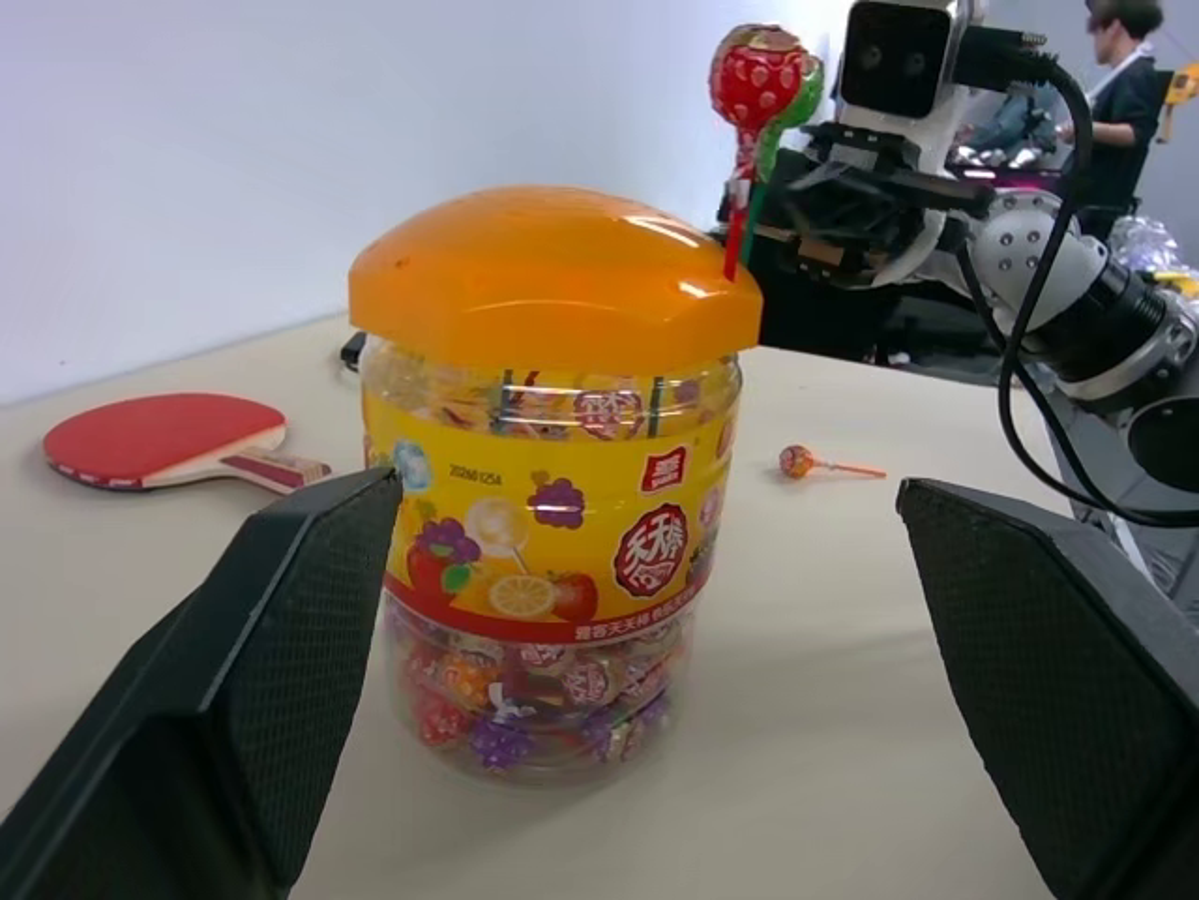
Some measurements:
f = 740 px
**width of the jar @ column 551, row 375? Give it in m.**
0.123 meters

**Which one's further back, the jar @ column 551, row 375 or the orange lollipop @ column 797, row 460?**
the orange lollipop

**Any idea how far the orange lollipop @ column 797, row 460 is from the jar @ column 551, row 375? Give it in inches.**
13.4 inches

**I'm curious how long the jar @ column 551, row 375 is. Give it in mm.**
215 millimeters

